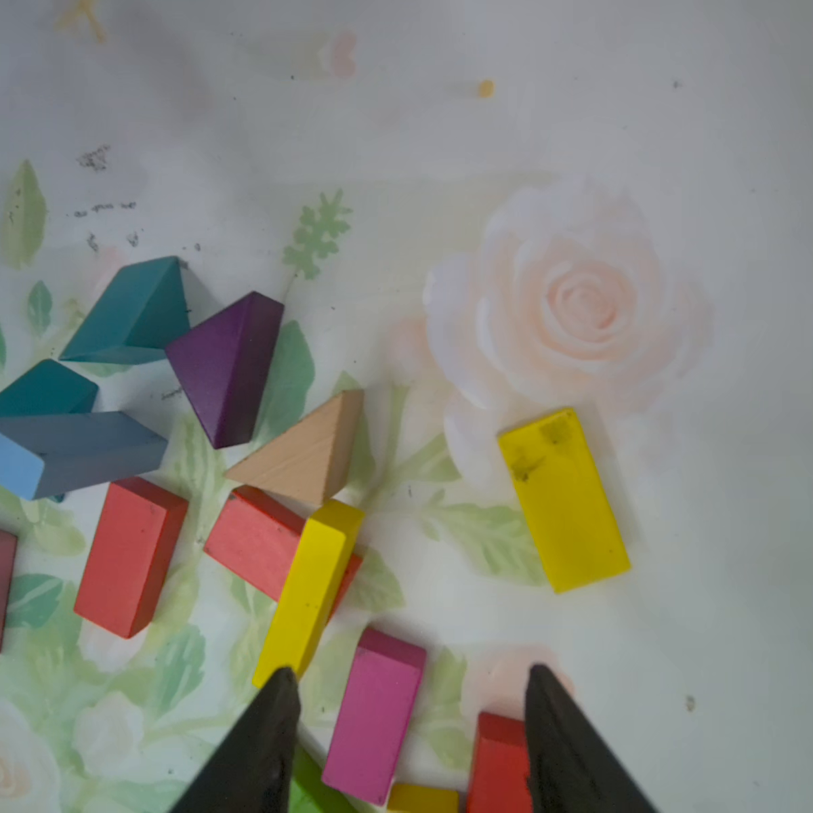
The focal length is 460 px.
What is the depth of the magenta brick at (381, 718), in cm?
18.8
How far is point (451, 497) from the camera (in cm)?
19.1
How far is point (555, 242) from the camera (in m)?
0.178
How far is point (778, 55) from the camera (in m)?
0.163
